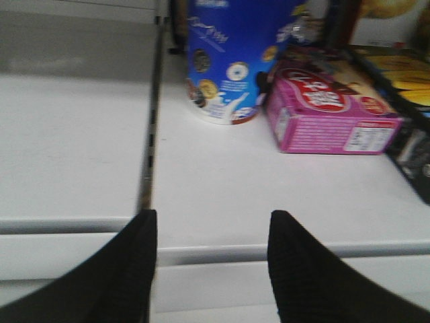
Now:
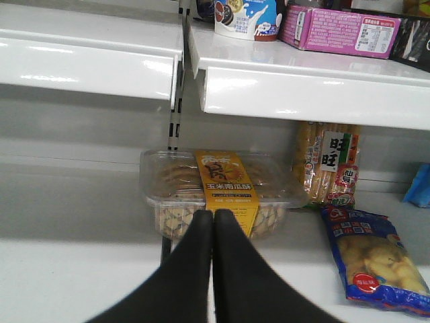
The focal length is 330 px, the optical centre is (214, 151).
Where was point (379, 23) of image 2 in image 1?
[375, 125]
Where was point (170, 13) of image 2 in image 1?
[142, 29]
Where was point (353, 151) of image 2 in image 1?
hidden
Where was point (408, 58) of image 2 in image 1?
[402, 166]
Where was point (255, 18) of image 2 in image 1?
[232, 105]
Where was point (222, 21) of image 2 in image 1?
[194, 101]
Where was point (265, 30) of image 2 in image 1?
[245, 114]
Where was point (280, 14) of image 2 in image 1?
[263, 94]
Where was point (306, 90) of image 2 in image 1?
hidden
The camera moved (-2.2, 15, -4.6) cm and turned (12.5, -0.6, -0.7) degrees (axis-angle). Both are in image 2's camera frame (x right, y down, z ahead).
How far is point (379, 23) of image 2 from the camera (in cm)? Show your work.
Same point in image 1: (375, 125)
Lens distortion: small
With the camera's turn undone = (375, 125) rotated by (-12.5, 0.6, 0.7) degrees = (380, 199)
Disparity in y = 199 - 23 = 176 px
Pixels from centre = 199 - 151 = 48 px
Depth = (focal length · move down - pixels from centre · move ahead) / disparity = (330 · 15 - 48 · (-4.6)) / 176 = (4950 - (-220.8)) / 176 = 5170.8 / 176 = 29.4 cm
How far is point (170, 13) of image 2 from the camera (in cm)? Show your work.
Same point in image 1: (142, 29)
Lens distortion: small
With the camera's turn undone = (142, 29) rotated by (-12.5, 0.6, 0.7) degrees = (150, 105)
Disparity in y = 105 - 13 = 92 px
Pixels from centre = 105 - 151 = -46 px
Depth = (focal length · move down - pixels from centre · move ahead) / disparity = (330 · 15 - (-46) · (-4.6)) / 92 = (4950 - 211.6) / 92 = 4738.4 / 92 = 51.5 cm
